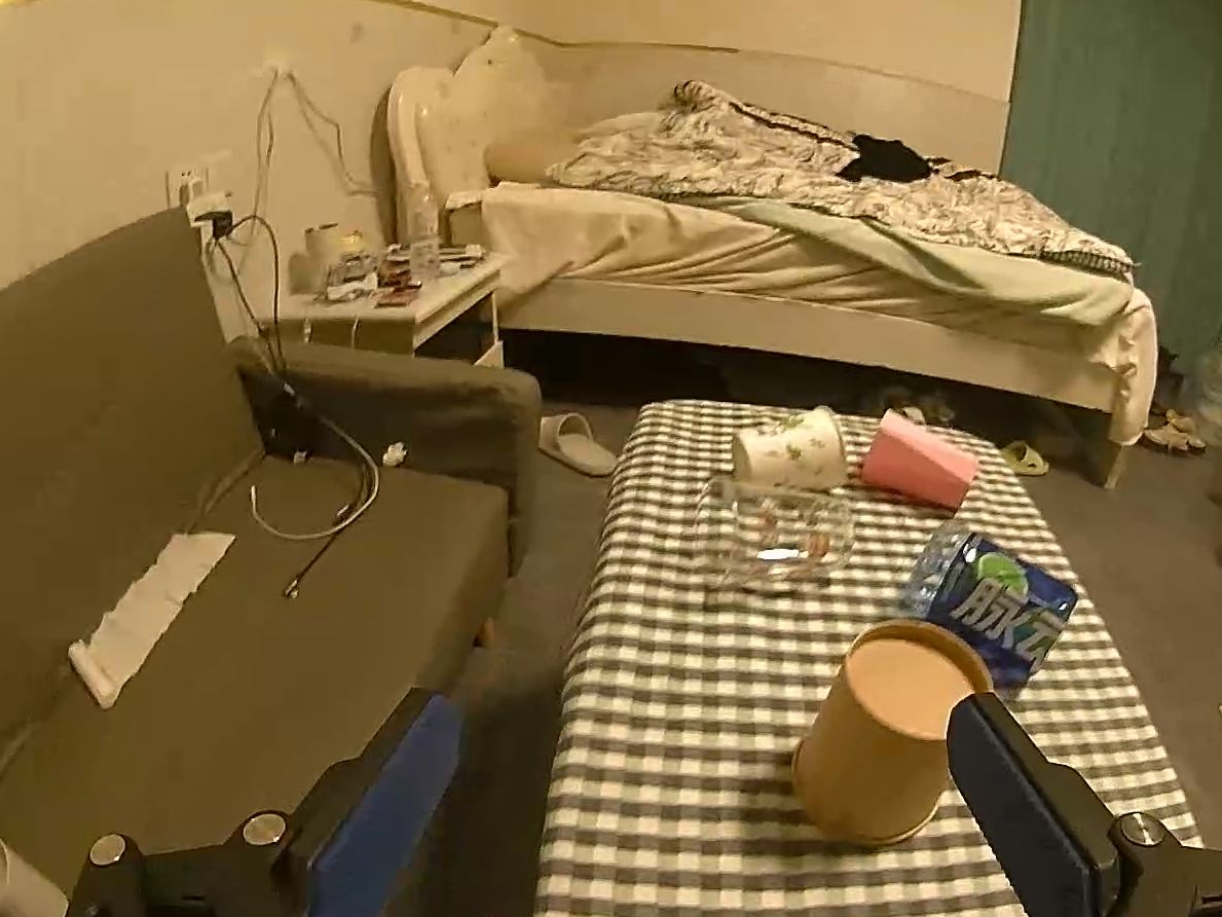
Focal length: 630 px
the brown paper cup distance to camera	26.6 cm
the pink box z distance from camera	53.5 cm
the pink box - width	6.2 cm
